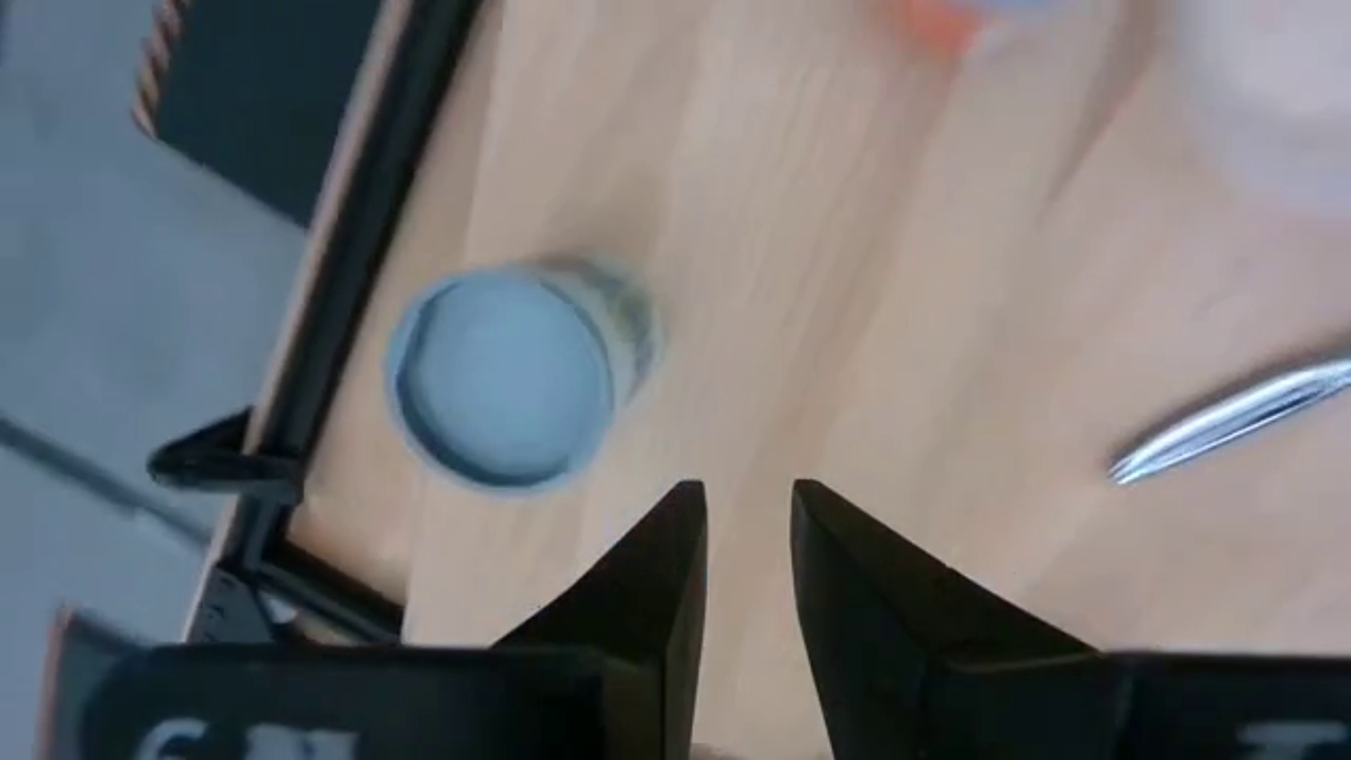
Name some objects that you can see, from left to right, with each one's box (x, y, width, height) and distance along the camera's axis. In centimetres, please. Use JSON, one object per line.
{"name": "black metal frame", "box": [150, 0, 333, 644], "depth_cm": 34.7}
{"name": "white round container", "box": [386, 255, 275, 239], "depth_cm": 19.0}
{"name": "silver pen", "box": [1110, 359, 241, 127], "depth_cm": 26.4}
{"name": "white round container", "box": [1172, 0, 179, 215], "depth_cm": 23.3}

